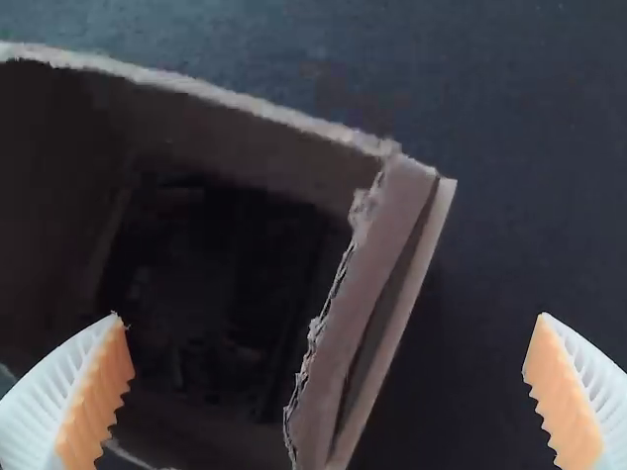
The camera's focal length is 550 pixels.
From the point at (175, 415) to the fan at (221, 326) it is 49 mm.
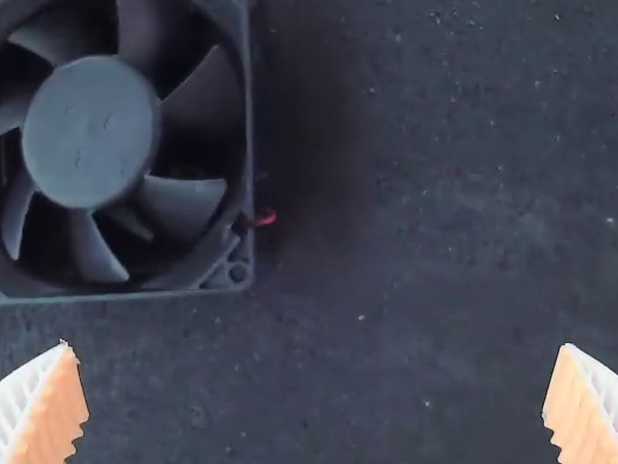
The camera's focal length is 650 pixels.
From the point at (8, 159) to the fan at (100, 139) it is 34 mm.
